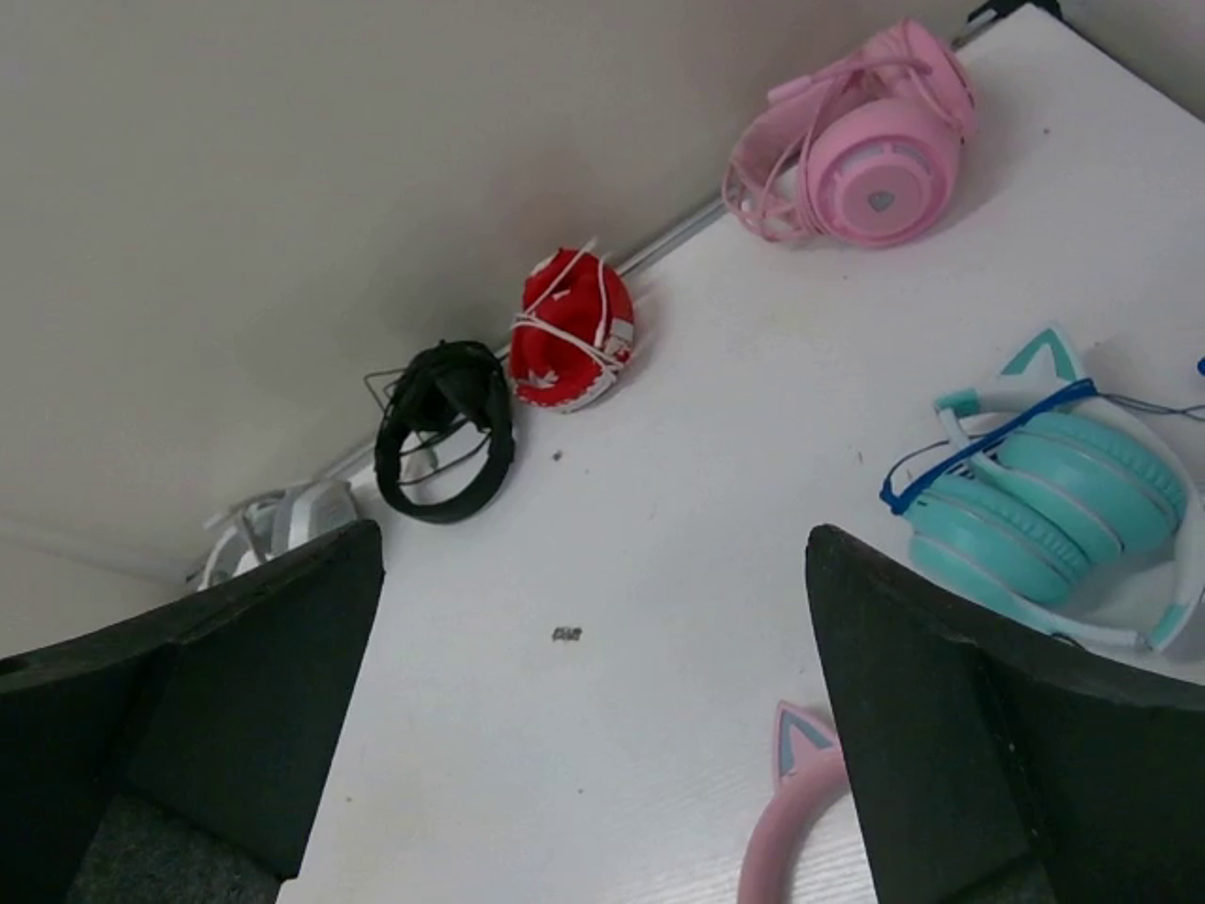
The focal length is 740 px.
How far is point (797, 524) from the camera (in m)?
0.515
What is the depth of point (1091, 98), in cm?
52.4
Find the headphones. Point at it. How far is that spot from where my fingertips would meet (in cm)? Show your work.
Where the fingertips would meet: pixel (589, 541), depth ~ 14.9 cm
Headphones: pixel (876, 127), depth ~ 49.5 cm
Ahead = object depth - fingertip depth = 49.5 - 14.9 = 34.6 cm
Right of the fingertips ~ 18.0 cm
Down from the fingertips ~ -23.5 cm
Distance = sqrt(ahead**2 + right**2 + down**2) = sqrt(34.6**2 + 18.0**2 + (-23.5)**2) = 45.5 cm
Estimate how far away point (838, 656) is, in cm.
12.8
